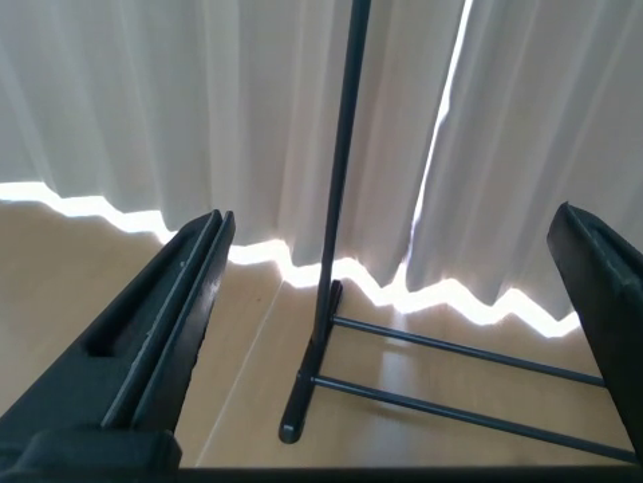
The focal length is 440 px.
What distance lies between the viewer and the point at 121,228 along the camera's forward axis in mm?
1246

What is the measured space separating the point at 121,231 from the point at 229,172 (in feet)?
1.317

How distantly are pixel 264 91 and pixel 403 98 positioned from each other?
10.90 inches

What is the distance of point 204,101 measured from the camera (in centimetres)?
97.3

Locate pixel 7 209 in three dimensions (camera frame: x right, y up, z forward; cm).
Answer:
(-86.0, 8.7, 128.2)

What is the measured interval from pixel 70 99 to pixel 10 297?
0.469 meters

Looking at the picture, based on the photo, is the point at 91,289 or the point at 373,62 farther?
the point at 91,289

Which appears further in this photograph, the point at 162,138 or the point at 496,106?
the point at 162,138

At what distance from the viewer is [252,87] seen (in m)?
0.881

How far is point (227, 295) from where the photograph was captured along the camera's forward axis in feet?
3.529

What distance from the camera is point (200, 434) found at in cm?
82.6

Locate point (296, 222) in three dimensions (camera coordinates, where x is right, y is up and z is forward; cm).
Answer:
(-5.6, 4.9, 106.8)

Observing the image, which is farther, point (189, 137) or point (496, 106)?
point (189, 137)

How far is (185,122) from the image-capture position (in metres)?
1.008

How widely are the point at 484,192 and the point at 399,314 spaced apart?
1.138 feet

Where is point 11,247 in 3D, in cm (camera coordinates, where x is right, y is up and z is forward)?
(-77.8, -1.5, 117.5)

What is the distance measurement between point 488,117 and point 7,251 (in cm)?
118.5

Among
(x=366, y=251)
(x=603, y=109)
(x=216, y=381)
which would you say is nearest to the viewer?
(x=603, y=109)

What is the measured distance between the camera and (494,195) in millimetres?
902

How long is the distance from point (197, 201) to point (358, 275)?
1.479 feet

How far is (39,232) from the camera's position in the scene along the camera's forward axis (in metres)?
1.221

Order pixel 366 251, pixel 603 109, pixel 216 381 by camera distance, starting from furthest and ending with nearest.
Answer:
pixel 366 251 > pixel 216 381 > pixel 603 109

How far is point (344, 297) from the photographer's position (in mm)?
1080
